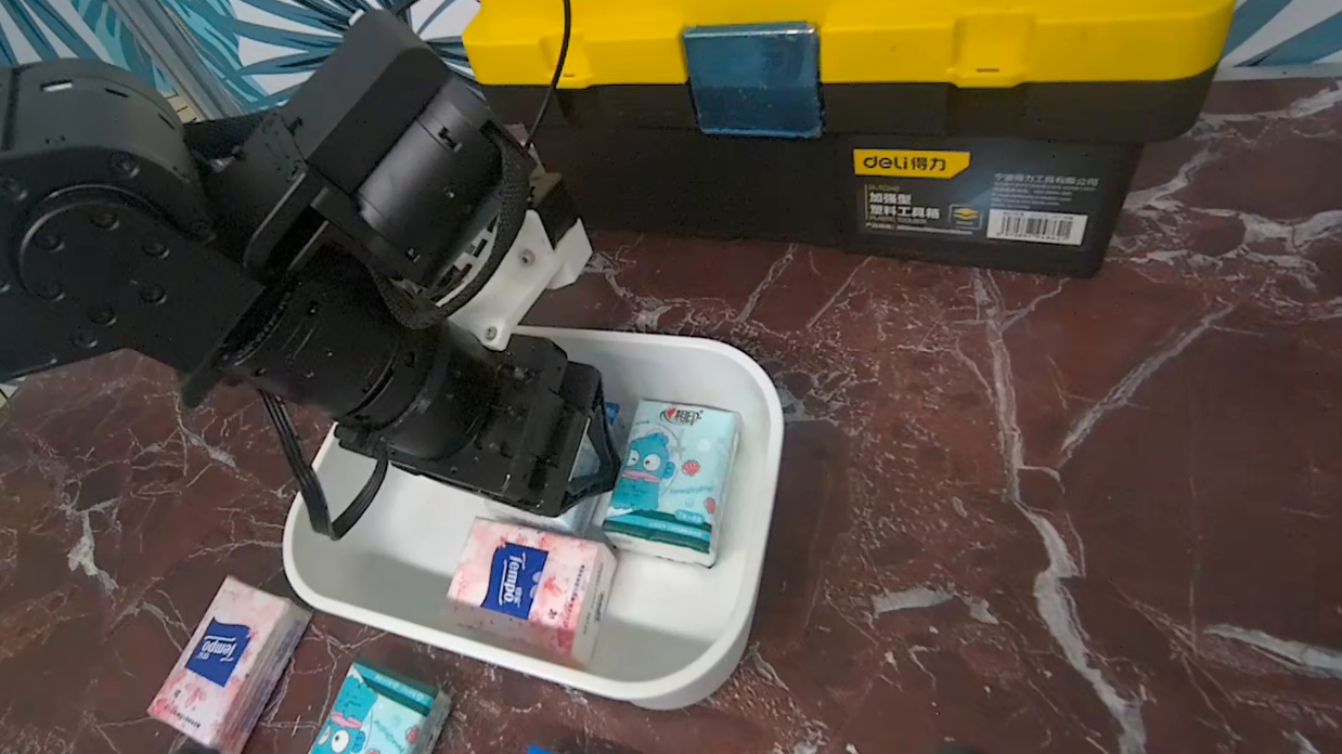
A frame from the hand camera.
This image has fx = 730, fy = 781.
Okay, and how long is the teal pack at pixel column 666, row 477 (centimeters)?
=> 7.6
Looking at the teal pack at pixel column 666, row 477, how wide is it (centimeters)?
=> 5.3
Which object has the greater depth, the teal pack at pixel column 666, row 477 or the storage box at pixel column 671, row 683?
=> teal pack
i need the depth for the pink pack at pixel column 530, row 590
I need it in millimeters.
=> 356
